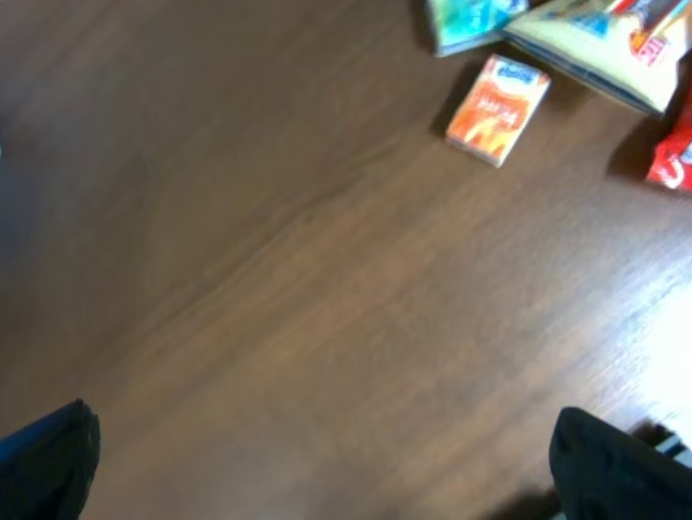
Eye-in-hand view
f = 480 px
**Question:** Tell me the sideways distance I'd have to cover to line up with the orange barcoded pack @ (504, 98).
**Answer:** 146 mm to the right

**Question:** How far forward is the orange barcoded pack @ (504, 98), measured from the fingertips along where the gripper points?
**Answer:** 334 mm

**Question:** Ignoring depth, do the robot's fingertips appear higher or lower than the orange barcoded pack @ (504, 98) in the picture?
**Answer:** lower

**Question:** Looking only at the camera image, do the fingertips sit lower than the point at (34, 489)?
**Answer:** no

